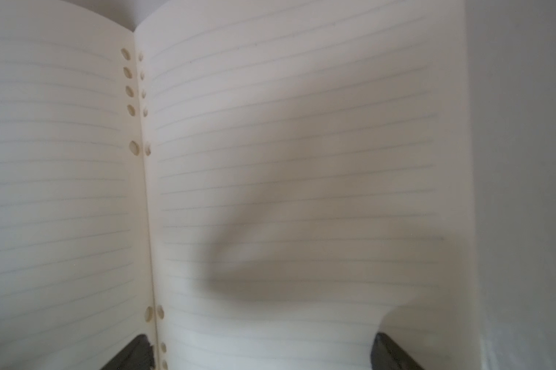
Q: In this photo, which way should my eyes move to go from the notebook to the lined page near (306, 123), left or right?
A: Right
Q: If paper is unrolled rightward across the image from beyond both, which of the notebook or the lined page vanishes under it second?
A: The lined page
